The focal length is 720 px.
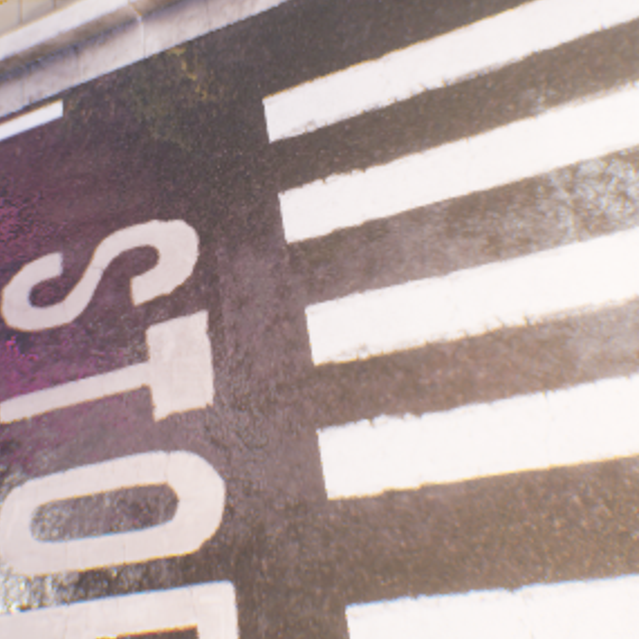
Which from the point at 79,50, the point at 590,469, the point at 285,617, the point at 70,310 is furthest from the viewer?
the point at 79,50

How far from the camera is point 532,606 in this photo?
356 centimetres

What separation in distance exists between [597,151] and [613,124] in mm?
171

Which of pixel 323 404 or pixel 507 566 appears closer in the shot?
pixel 507 566

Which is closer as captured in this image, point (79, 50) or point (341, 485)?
point (341, 485)

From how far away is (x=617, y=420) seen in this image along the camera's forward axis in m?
3.62

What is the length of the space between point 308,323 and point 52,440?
182cm

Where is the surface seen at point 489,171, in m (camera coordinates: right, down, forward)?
(0.92, -0.85, 4.06)

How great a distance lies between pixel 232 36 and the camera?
4.86 meters

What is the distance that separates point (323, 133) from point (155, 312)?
5.12 ft

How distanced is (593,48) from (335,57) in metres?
1.51

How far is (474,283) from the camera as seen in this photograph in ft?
13.0

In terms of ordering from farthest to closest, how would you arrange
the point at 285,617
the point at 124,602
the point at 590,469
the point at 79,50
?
the point at 79,50 > the point at 124,602 > the point at 285,617 > the point at 590,469

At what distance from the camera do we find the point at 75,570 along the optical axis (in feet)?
14.0

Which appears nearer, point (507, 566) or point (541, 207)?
point (507, 566)

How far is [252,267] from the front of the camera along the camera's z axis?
4376 millimetres

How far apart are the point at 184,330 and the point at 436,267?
5.09 feet

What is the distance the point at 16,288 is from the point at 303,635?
2.92 m

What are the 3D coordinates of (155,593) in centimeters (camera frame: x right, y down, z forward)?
(-92, 146, 409)

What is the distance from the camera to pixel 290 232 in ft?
14.3

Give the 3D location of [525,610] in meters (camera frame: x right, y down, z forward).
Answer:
(0.88, 1.25, 3.56)

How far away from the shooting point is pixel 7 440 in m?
4.63

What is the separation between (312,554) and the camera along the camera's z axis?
389 cm
